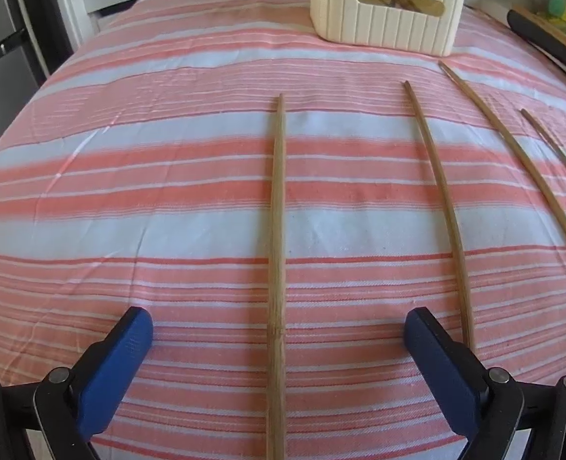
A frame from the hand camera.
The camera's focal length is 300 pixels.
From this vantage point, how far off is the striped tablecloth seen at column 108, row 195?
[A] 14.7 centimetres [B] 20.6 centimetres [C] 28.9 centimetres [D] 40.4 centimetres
A
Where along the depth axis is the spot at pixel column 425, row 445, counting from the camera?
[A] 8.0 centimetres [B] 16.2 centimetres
A
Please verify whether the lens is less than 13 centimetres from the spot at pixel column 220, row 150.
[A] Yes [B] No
B
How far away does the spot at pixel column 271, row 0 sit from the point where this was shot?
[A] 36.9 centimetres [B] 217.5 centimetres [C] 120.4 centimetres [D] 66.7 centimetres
A
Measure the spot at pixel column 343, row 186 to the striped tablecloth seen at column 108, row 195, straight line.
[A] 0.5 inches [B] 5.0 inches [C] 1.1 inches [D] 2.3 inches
B
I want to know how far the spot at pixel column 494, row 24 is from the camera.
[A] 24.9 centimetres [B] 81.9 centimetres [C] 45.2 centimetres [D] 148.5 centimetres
C
